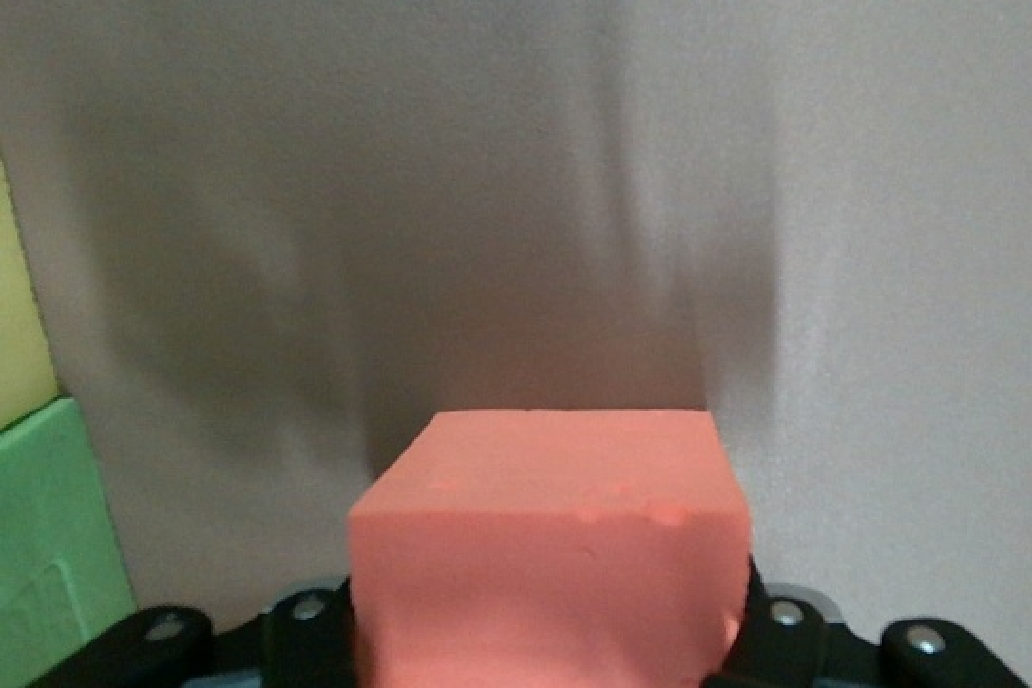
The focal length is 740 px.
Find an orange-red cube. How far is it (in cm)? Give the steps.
Position in the image: (546, 582)
Endpoints: (352, 573), (747, 573)
Apparent size = 747 − 352 = 395 px
Actual size ≈ 5.9 cm
Depth = focal length × actual size ÷ apparent size = 740 × 5.9 ÷ 395 = 11.1 cm
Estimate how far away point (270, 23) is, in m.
0.14
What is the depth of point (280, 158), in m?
0.15
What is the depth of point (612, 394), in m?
0.17
